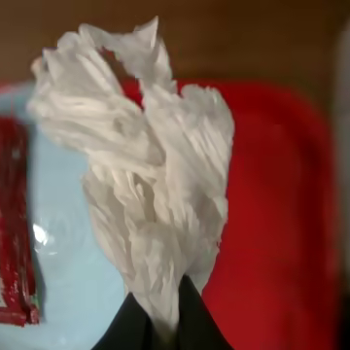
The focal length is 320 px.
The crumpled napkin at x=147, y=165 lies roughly 0.04 m from the fingertips.
